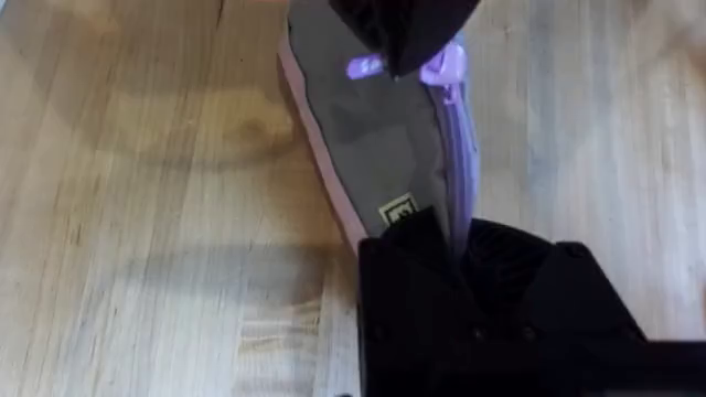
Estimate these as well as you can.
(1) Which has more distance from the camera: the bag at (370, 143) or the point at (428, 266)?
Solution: The bag at (370, 143).
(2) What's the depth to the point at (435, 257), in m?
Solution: ~0.163 metres.
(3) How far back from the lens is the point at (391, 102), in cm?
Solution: ~19.5 centimetres.
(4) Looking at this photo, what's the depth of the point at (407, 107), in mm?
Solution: ~192 millimetres.
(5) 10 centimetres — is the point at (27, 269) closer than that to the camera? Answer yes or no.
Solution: No.
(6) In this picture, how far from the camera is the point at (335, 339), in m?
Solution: ~0.246 metres.
